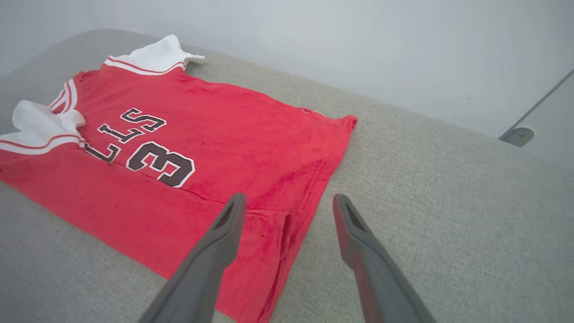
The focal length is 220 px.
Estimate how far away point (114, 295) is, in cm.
19.0
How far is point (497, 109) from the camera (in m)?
0.40
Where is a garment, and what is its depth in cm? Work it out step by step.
Position in the image: (223, 116)
Opposite edges: (123, 253), (202, 79)
Size in the image = √((202 - 123)² + (253 - 79)²) = 191 px
Actual size ≈ 24.2 cm
Distance from the camera = focal length · actual size / size in the image = 220 · 24.2 / 191 = 27.9 cm
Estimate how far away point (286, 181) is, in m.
0.24
